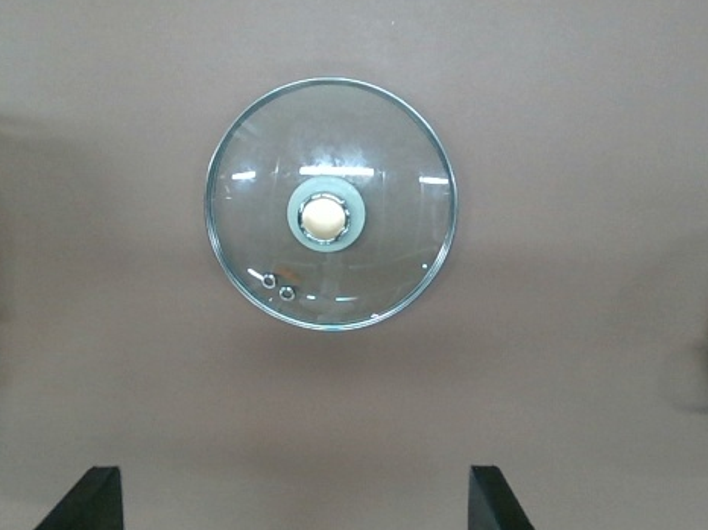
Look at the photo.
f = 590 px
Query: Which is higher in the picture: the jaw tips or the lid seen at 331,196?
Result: the lid seen at 331,196
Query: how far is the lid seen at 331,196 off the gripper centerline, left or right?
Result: right: 0.3 inches
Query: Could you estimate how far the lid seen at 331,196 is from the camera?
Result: 20.7 inches
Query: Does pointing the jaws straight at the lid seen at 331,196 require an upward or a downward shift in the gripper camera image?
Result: up
